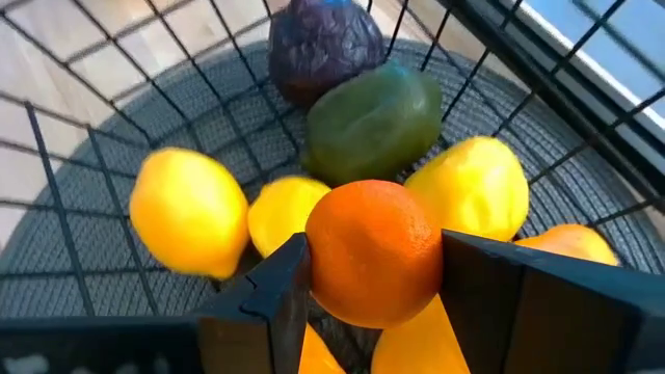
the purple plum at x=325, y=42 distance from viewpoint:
6.5 inches
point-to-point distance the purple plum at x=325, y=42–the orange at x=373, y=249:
4.5 inches
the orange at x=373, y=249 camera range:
3.7 inches
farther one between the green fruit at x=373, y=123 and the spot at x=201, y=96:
the spot at x=201, y=96
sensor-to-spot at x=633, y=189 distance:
7.2 inches
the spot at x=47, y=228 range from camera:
7.9 inches
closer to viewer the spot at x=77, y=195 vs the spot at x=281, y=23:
the spot at x=281, y=23
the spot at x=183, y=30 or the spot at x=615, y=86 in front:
the spot at x=615, y=86
